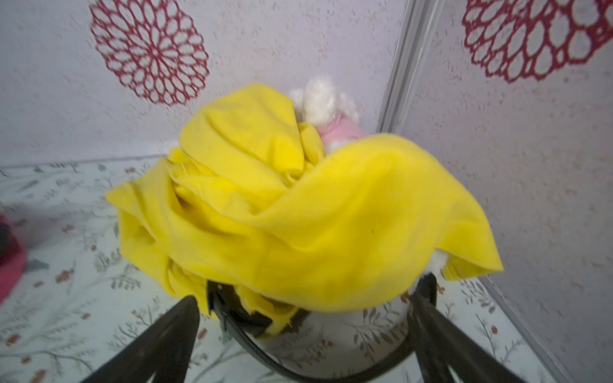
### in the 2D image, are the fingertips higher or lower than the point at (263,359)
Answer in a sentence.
In the 2D image, the fingertips appear higher than the point at (263,359).

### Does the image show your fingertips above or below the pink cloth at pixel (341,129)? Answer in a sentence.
The fingertips appear below the pink cloth at pixel (341,129) in the image.

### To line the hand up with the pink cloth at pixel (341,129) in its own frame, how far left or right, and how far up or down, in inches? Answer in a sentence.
The in-plane displacement from the gripper axis to the pink cloth at pixel (341,129) amounts to 1.9 inches to the right and 0.9 inches up.

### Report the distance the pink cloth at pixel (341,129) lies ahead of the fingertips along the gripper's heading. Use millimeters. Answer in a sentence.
The pink cloth at pixel (341,129) lies ahead of the gripper tips, along the gripper axis, by 230 millimeters.

